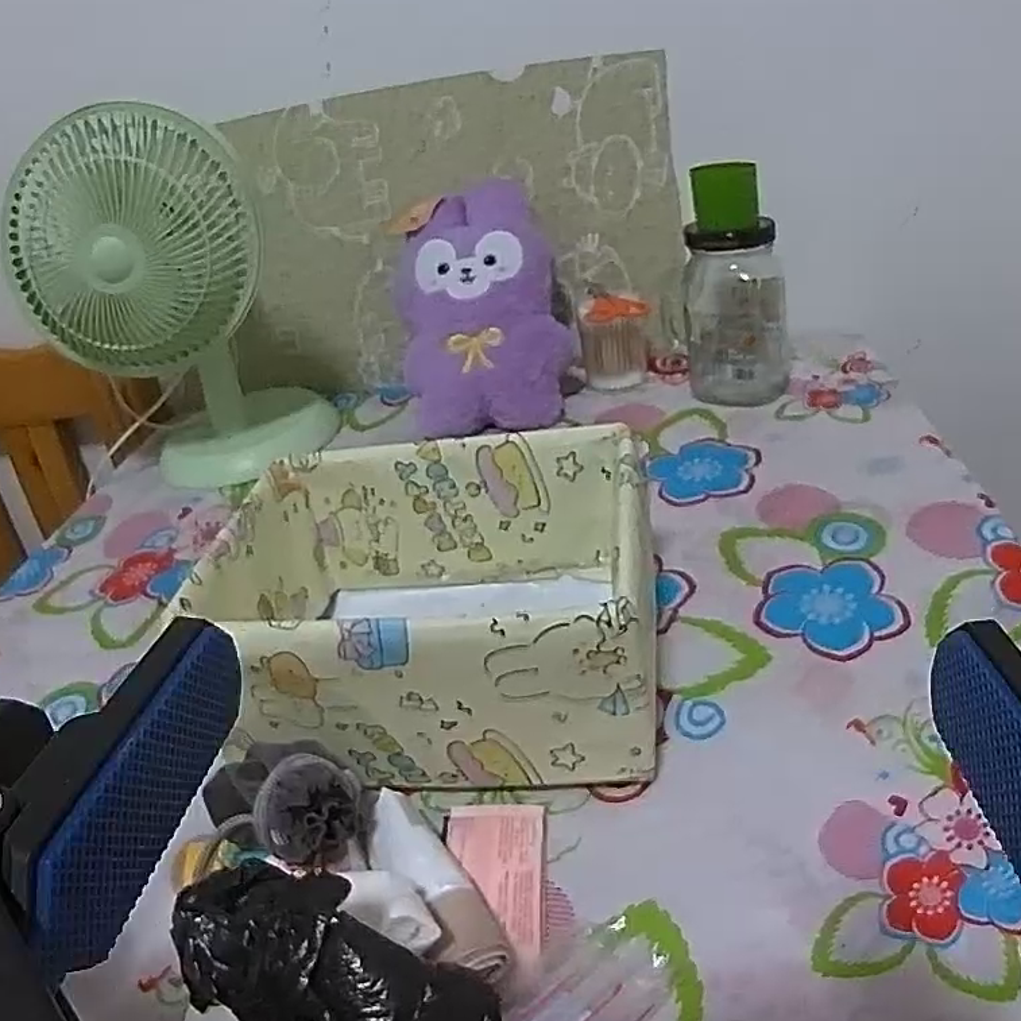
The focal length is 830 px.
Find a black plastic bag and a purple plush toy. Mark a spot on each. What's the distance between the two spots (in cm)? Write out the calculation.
Black plastic bag: at (266, 947), depth ≈ 17.8 cm
Purple plush toy: at (491, 349), depth ≈ 65.2 cm
Difference in the image plane ≈ 18.4 cm
Depth difference = 65.2 − 17.8 = 47.4 cm
Distance = √(difference in the image plane² + depth difference²) = √(18.4² + 47.4²) = 50.8 cm
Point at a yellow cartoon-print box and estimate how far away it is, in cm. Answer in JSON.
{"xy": [513, 642], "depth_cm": 28.6}
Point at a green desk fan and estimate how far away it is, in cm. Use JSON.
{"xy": [131, 247], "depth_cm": 52.2}
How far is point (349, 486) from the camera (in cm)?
43.4
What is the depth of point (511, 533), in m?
0.435
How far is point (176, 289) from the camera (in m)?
0.551
